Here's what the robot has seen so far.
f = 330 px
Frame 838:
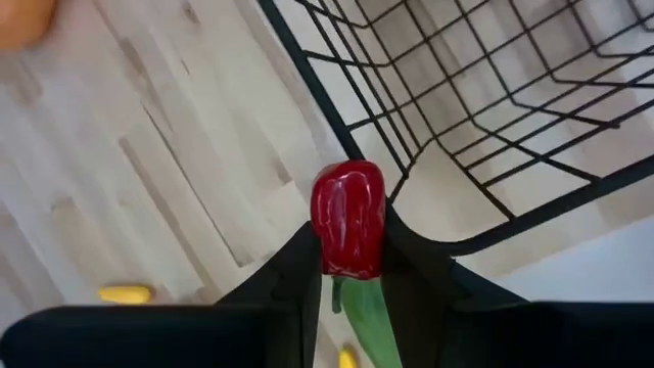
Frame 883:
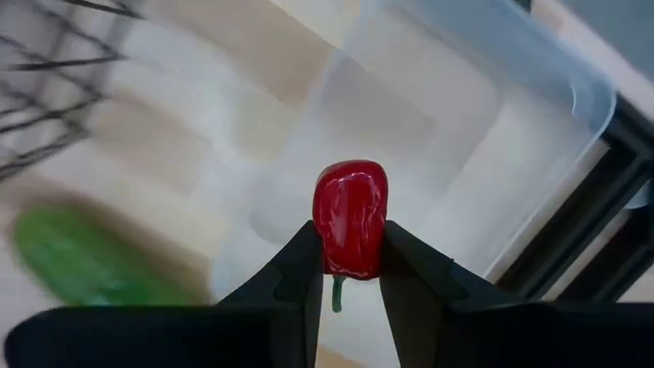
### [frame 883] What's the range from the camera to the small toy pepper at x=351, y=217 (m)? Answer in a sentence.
It's about 0.095 m away.

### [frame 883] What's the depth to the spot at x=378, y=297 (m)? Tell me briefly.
0.252 m, roughly.

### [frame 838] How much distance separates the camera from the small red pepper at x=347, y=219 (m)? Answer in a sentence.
The small red pepper at x=347, y=219 sits about 0.096 m away.

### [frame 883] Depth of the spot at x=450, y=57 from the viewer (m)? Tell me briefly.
0.202 m or so.

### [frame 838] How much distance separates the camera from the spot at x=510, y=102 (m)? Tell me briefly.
Maybe 0.214 m.

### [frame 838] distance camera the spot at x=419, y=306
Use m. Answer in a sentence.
I'd estimate 0.074 m.

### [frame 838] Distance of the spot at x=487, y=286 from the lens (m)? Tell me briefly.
Roughly 0.065 m from the viewpoint.

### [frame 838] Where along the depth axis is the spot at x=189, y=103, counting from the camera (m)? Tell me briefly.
Approximately 0.271 m.

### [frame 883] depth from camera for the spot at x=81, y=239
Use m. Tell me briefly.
0.194 m from the camera.

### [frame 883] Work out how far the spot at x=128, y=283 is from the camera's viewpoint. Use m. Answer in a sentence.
I'd say 0.199 m.

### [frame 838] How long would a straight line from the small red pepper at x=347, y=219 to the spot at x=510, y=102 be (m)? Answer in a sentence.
I get 0.176 m.

